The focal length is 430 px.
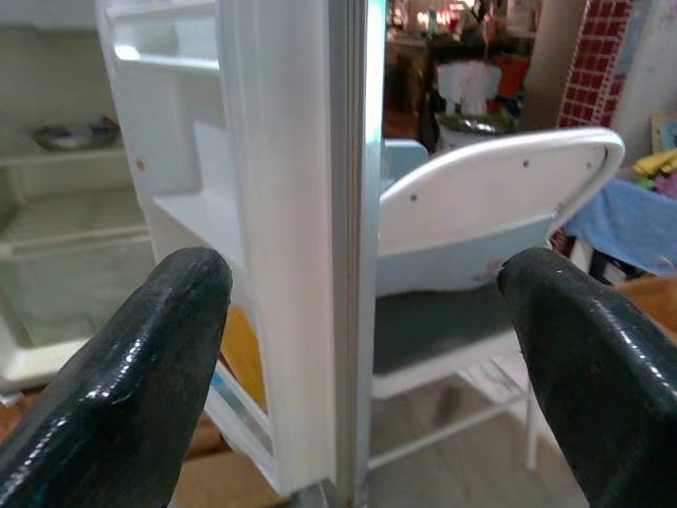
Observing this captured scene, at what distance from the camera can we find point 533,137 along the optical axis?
501 millimetres

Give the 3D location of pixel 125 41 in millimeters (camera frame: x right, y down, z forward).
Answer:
(-279, -269, 553)

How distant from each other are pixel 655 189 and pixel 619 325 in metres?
1.513

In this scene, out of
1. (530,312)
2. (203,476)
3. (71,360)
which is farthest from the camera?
(203,476)

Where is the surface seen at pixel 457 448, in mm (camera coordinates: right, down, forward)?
(260, 439, 942)

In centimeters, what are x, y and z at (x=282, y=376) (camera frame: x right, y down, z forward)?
(-6.4, 14.4, 48.5)

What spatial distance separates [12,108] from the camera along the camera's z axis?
90.4 centimetres

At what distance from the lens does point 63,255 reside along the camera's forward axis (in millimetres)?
853

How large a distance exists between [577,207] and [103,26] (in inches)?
29.58

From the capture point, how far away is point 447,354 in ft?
2.202

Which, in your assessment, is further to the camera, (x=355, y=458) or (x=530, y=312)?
(x=355, y=458)

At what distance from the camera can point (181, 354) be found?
72mm

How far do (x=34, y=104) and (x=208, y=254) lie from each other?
108.4 cm

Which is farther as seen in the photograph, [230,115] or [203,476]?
[203,476]

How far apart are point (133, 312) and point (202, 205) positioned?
577 millimetres

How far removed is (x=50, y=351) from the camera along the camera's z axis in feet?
2.965

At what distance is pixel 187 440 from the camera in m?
0.077

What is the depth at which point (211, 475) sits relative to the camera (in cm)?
83.9

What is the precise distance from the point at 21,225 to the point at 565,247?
1633 mm

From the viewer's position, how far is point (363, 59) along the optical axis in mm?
341

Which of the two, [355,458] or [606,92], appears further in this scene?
[606,92]

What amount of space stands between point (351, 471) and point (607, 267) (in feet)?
4.092

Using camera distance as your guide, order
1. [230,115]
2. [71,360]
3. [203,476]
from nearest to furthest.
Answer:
[71,360] < [230,115] < [203,476]
